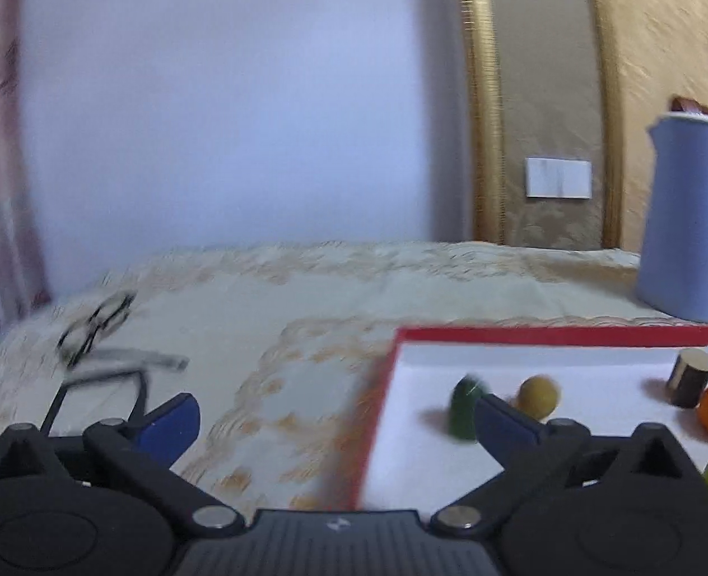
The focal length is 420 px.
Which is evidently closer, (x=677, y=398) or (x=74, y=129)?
(x=677, y=398)

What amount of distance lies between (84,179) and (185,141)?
32.6cm

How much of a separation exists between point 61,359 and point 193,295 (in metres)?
0.204

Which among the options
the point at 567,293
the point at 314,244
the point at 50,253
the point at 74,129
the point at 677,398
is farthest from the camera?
the point at 50,253

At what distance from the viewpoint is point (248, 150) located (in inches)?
36.80

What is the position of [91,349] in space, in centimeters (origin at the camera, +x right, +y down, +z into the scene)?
(-28.1, 6.5, 38.0)

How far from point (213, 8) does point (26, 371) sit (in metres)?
0.914

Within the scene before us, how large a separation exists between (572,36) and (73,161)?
4.346 ft

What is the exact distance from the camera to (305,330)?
41.0 centimetres

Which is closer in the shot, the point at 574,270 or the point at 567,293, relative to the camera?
the point at 567,293

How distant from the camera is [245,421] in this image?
0.899 feet

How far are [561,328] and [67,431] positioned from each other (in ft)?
1.310

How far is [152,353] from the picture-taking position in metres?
0.370

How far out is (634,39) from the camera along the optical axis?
2.556ft

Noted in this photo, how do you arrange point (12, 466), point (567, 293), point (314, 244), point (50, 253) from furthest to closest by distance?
point (50, 253) → point (314, 244) → point (567, 293) → point (12, 466)

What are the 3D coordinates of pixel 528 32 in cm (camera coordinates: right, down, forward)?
(40.3, -58.3, 76.3)

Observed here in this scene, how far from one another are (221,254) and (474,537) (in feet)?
2.356

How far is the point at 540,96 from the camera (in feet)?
2.653

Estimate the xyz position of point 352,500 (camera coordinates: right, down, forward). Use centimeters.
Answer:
(0.0, 9.4, 16.9)

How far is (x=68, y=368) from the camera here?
1.131ft

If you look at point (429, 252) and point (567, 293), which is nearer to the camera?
point (567, 293)

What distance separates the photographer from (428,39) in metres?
0.852

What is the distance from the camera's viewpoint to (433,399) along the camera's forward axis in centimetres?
28.7
